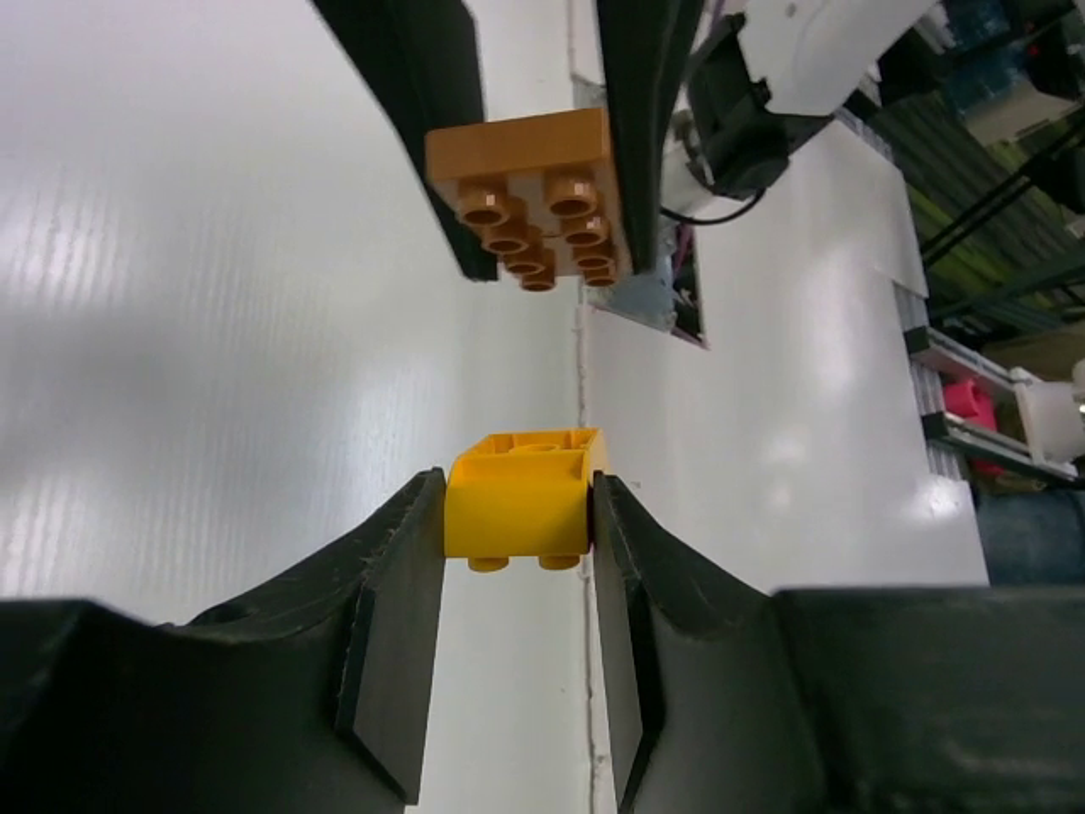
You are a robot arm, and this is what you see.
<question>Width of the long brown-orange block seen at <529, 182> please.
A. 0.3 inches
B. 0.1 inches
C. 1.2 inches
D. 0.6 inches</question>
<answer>C.</answer>
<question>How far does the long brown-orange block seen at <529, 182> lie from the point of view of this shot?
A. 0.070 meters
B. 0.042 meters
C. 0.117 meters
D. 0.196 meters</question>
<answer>C.</answer>
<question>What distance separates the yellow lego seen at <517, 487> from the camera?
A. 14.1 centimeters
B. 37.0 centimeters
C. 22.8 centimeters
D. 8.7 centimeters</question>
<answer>A.</answer>
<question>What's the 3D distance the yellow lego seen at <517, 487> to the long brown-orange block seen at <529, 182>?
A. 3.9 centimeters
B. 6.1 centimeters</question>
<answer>B.</answer>
